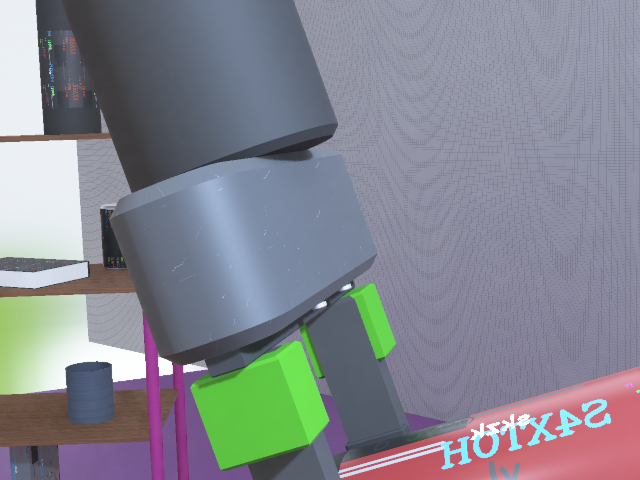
Looking at this photo, is pixel <117, 255> or pixel <348, 143> farther from where the picture was taken? Format: JSON Answer: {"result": "pixel <348, 143>"}
Range to pixel <305, 179>? (in cm) Format: JSON Answer: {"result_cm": 34}
Which is more close to camera, pixel <193, 421> or pixel <203, 24>? Format: JSON Answer: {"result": "pixel <203, 24>"}
How far does pixel <340, 439> lie from the point of view of this shot? (in cm) Format: JSON Answer: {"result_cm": 385}
